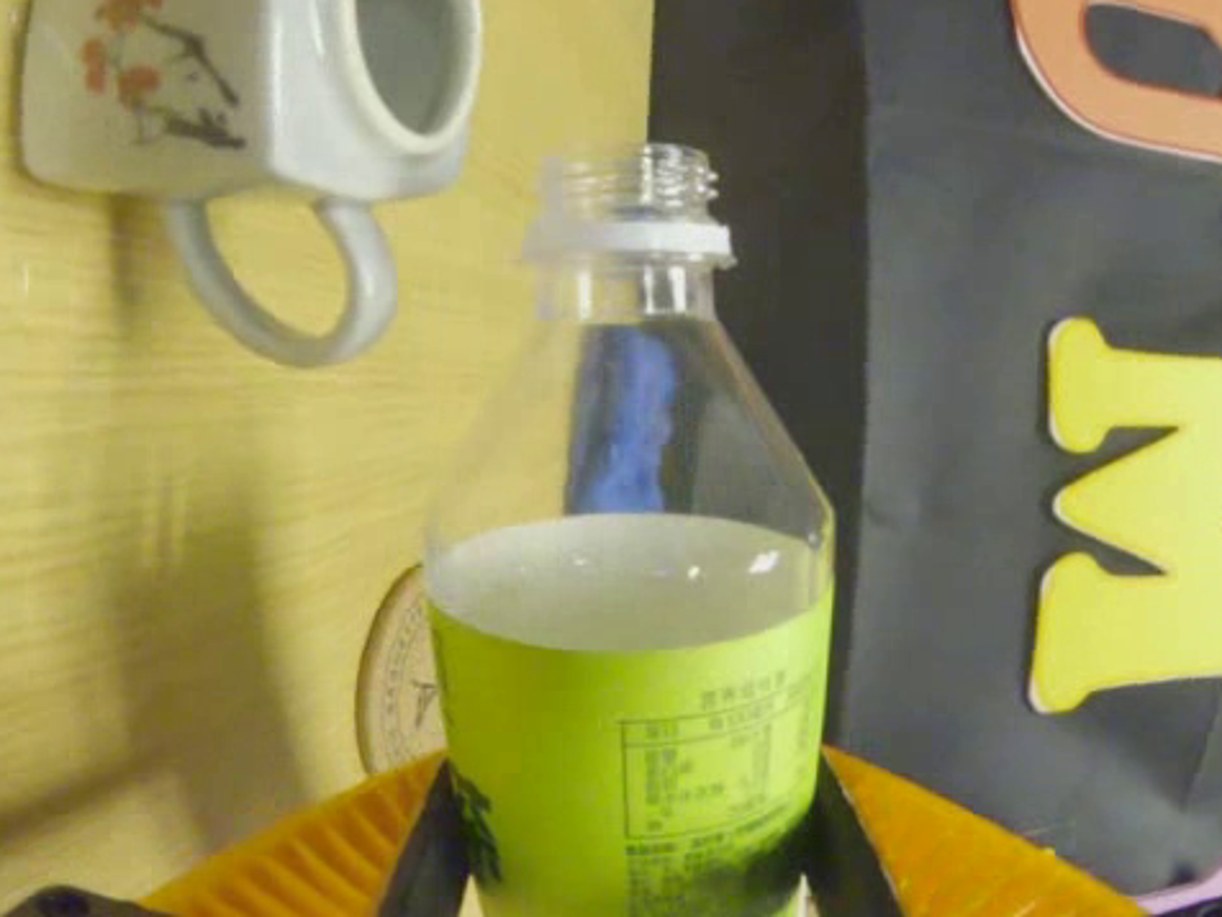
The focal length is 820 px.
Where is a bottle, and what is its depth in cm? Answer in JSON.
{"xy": [627, 520], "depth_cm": 10.3}
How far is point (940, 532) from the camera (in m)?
0.615
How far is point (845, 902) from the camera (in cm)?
9.9
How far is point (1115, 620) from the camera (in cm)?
59.5
